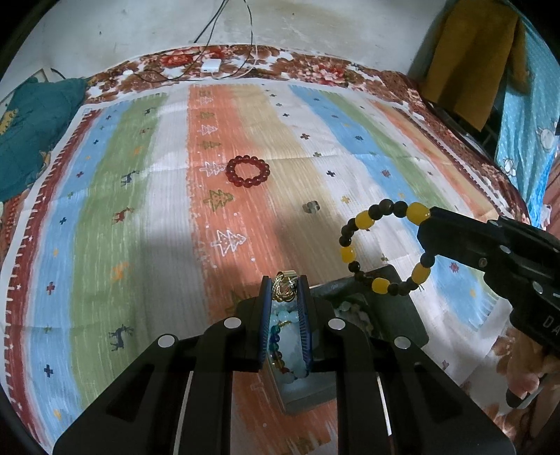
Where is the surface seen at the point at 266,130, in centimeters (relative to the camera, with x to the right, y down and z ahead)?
(-3.5, -20.7, 40.9)

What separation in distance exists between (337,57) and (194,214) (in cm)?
112.7

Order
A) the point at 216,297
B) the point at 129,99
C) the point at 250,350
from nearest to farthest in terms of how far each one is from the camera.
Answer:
the point at 250,350 < the point at 216,297 < the point at 129,99

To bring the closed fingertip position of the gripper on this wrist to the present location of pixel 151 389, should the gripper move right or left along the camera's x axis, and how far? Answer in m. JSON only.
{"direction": "left", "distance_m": 0.038}

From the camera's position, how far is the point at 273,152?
36.5 cm

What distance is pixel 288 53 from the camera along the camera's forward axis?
0.718 metres

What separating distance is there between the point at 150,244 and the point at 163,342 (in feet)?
0.653

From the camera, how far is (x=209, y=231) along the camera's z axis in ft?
0.822

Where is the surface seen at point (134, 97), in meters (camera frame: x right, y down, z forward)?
(-0.457, -0.410, 0.441)

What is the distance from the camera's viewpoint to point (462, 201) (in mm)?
437

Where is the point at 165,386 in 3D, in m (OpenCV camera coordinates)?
(-0.035, 0.046, 0.044)

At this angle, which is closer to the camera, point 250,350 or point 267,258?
point 250,350

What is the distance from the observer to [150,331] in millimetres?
165

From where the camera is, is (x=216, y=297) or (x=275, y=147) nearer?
(x=216, y=297)

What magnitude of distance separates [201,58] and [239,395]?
3.356 feet

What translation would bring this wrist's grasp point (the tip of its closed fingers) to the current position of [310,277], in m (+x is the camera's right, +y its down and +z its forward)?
(0.030, 0.018, 0.110)

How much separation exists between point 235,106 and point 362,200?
14.70 inches

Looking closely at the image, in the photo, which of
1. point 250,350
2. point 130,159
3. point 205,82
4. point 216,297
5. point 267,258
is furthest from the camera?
point 205,82

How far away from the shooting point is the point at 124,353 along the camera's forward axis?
0.143 meters

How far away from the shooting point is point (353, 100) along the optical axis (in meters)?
0.652

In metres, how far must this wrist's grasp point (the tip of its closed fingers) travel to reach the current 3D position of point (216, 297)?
0.107

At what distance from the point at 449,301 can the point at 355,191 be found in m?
0.244

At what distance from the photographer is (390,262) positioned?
0.884 feet

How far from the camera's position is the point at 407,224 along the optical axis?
325 mm

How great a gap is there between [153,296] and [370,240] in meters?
0.282

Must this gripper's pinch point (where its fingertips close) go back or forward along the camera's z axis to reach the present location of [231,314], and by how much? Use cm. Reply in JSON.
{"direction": "forward", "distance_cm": 6.9}

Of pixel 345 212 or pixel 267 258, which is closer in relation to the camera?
pixel 267 258
